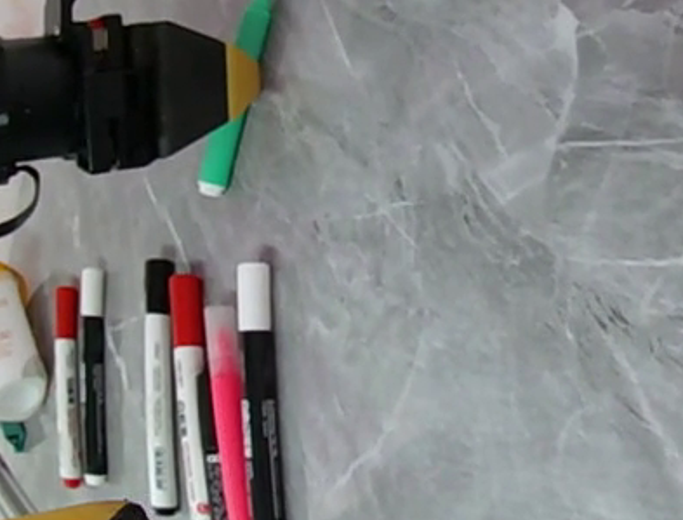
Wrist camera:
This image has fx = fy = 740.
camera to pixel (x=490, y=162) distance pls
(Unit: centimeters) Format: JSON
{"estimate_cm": 26.2}
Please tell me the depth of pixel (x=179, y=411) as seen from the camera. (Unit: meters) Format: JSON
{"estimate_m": 0.398}
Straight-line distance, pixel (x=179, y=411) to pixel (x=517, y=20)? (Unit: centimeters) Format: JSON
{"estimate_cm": 27.1}
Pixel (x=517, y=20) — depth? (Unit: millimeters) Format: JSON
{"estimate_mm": 258}
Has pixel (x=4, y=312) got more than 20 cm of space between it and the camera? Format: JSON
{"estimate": true}
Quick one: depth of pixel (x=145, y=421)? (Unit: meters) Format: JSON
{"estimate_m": 0.426}
